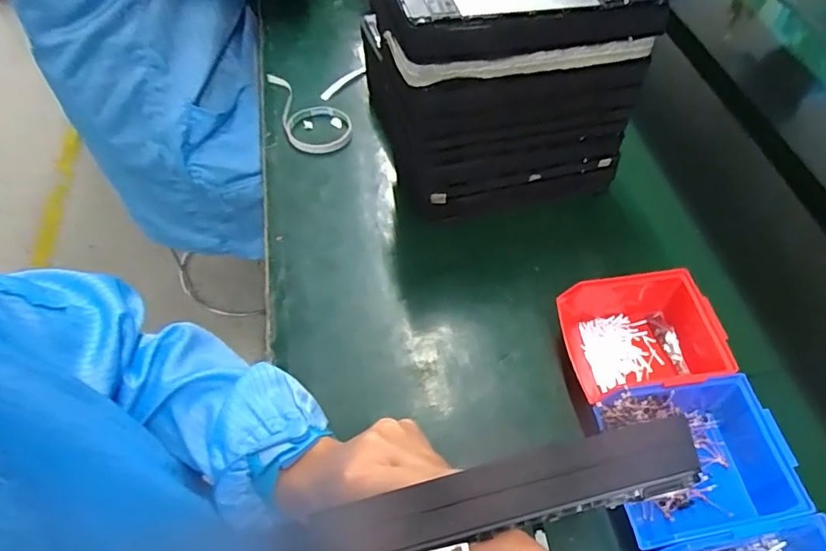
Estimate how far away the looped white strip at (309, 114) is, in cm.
69.2
